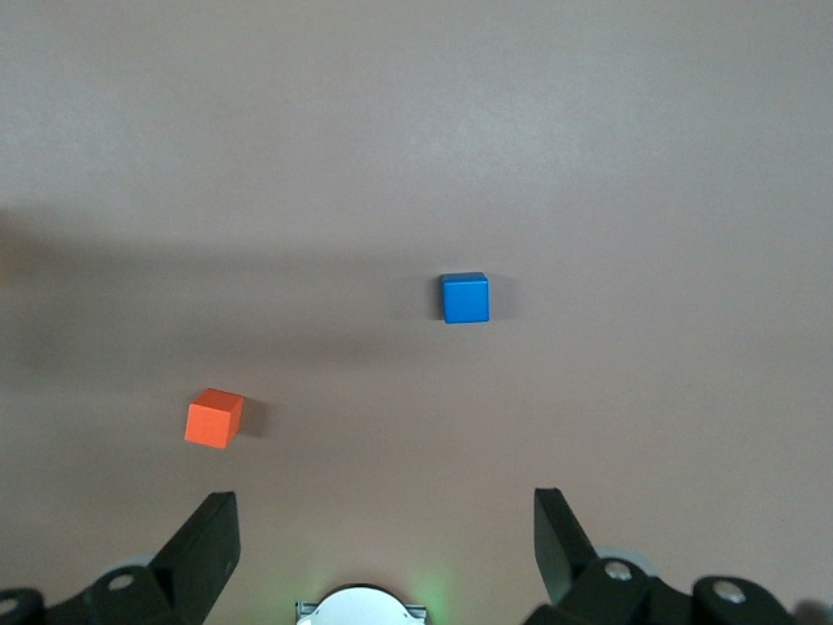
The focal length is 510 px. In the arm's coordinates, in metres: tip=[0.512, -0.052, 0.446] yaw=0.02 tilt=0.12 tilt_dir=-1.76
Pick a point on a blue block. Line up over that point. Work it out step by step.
Blue block: at (464, 289)
Spot straight below the gripper: (416, 276)
Offset right in the picture ~ 0.054 m
Offset up in the picture ~ -0.007 m
Picture right, in the arm's axes = (cos(yaw), sin(yaw)) = (cos(0.02), sin(0.02)) = (1.000, 0.020)
Picture up, in the arm's axes = (-sin(yaw), cos(yaw)) = (-0.020, 1.000)
Move = offset right * picture right + offset up * picture up = 0.054 * (1.000, 0.020) + (-0.007) * (-0.020, 1.000) = (0.054, -0.006) m
Target = tip + move = (0.512, -0.052) + (0.054, -0.006) = (0.566, -0.058) m
Distance to move = sqrt(0.054**2 + (-0.006)**2) = 0.054 m
Already lined up (within 0.02 m)? 0.054 >= 0.02, so no
